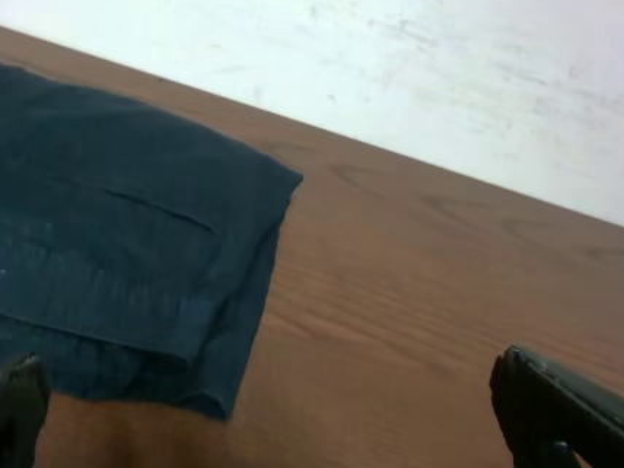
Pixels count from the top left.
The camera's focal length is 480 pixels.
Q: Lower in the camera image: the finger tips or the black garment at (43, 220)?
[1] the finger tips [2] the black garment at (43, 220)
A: [1]
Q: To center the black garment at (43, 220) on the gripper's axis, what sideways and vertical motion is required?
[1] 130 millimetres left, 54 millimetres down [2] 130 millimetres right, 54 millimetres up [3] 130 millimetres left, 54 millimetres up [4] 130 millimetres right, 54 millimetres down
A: [1]
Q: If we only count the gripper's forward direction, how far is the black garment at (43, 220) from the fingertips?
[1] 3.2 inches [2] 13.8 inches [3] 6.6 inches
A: [3]
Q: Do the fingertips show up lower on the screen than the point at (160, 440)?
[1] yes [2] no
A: [2]
